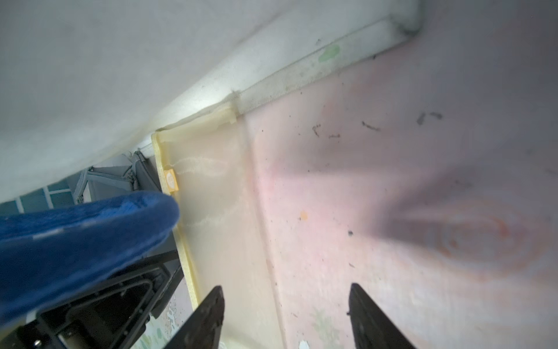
**Between the spot at pixel <301, 174> and the spot at pixel <416, 69>, which is nearer the lens?**
I'd say the spot at pixel <416, 69>.

**The spot at pixel <359, 295> further away than the spot at pixel <274, 304>? (yes/no)**
no

**distance from camera to the spot at pixel <236, 196>? Answer in cm.**
Approximately 17 cm.

**Of the two, the spot at pixel <404, 251> and the spot at pixel <476, 123>, which one is farther back?**
The more distant is the spot at pixel <404, 251>.

